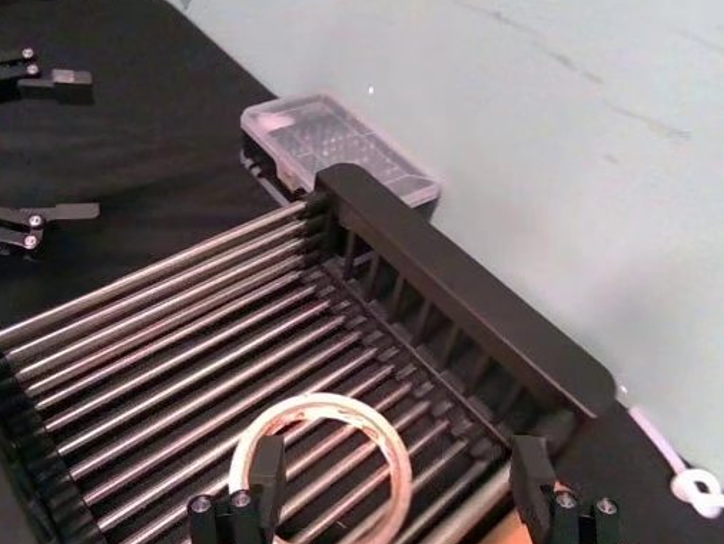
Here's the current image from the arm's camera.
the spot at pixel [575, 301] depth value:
36.8 centimetres
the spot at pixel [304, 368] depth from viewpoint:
34.4 centimetres
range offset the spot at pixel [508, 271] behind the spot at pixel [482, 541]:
14.7 centimetres
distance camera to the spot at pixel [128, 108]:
53.4 centimetres
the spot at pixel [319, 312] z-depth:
38.0 centimetres
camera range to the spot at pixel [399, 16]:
40.6 centimetres
